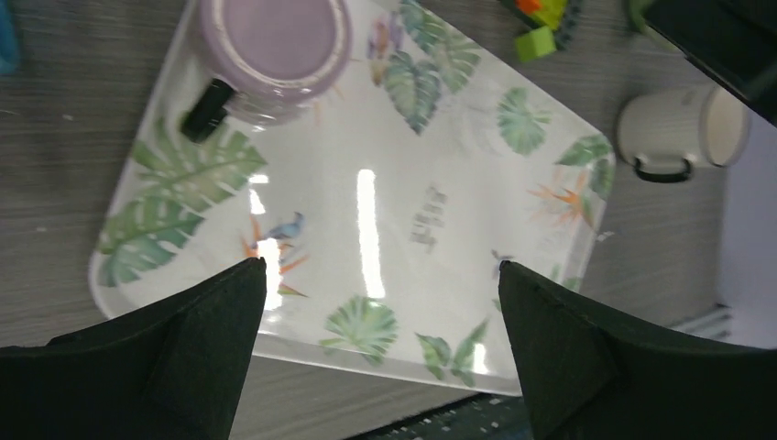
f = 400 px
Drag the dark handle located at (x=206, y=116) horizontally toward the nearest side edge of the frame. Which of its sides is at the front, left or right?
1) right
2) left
2)
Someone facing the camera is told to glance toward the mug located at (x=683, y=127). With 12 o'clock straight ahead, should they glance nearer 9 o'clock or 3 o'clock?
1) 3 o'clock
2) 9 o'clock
2)
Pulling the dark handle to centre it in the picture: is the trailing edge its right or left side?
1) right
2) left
2)
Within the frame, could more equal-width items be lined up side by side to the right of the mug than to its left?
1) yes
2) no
2)
